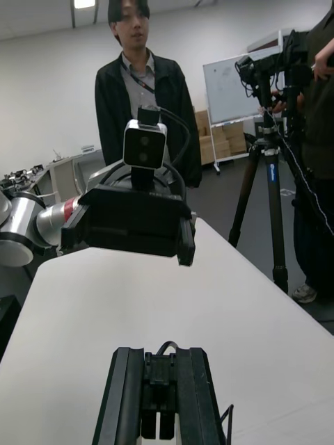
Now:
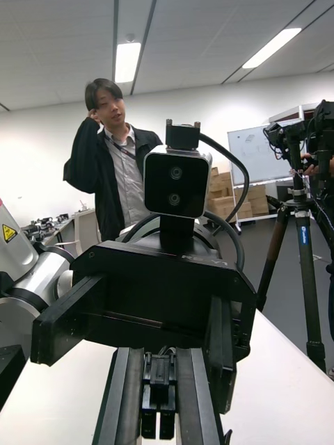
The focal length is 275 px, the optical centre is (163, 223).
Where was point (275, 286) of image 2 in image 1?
[252, 222]
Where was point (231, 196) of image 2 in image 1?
[209, 135]
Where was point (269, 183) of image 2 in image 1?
[247, 119]
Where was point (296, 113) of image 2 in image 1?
[276, 40]
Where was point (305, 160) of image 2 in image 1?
[273, 98]
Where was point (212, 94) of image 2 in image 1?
[185, 20]
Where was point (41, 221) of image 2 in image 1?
[15, 174]
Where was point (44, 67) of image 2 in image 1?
out of view
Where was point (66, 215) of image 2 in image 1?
[40, 166]
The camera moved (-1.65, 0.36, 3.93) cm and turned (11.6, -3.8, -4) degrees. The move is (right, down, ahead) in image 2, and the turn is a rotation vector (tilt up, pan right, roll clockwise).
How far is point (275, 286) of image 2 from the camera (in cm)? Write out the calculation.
Match in image 1: (252, 222)
Lens distortion: small
With the camera's turn undone = (252, 222) rotated by (-11.6, 3.8, 4) degrees = (273, 286)
Shift in x = 273 - 275 = -2 px, too small to triangulate
Depth ≈ 252.6 cm
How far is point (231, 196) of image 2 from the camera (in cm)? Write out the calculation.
Match in image 1: (209, 135)
Lens distortion: small
With the camera's turn undone = (209, 135) rotated by (-11.6, 3.8, 4) degrees = (230, 196)
Shift in x = 230 - 231 = -1 px, too small to triangulate
Depth ≈ 481.6 cm
